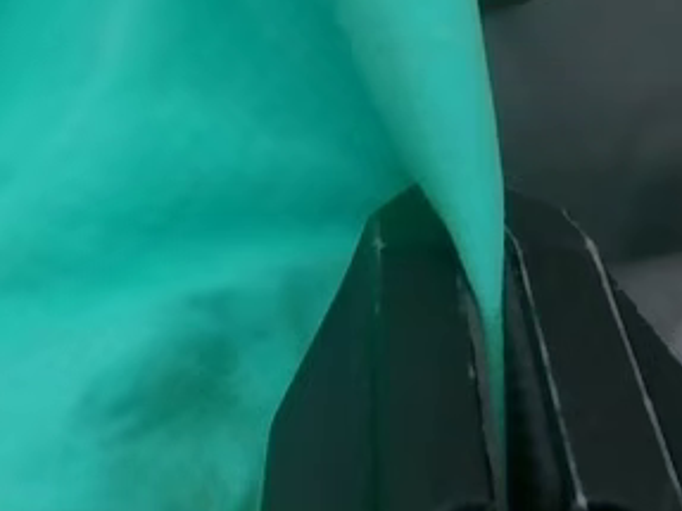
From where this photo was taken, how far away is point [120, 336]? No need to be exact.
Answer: about 9 centimetres
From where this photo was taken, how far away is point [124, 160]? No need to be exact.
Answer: about 10 centimetres
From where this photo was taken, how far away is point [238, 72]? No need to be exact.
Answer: about 10 centimetres
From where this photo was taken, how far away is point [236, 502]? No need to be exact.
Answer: about 9 centimetres
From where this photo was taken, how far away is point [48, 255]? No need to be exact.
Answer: about 10 centimetres
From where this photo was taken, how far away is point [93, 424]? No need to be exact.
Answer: about 9 centimetres
